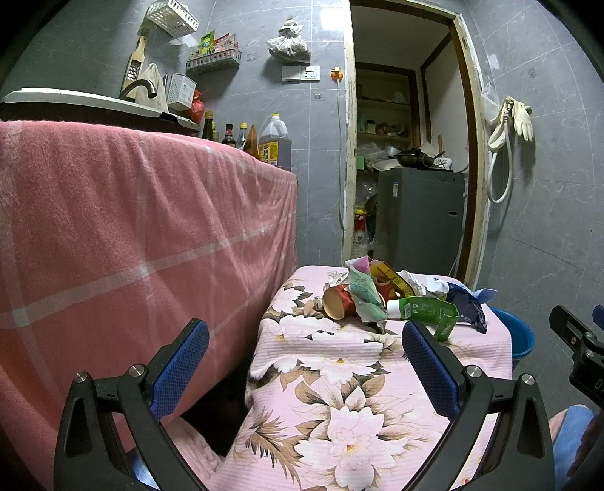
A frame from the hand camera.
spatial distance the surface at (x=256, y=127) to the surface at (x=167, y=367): 103.9 centimetres
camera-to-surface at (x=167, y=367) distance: 6.9 centimetres
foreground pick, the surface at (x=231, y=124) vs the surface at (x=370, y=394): the surface at (x=370, y=394)
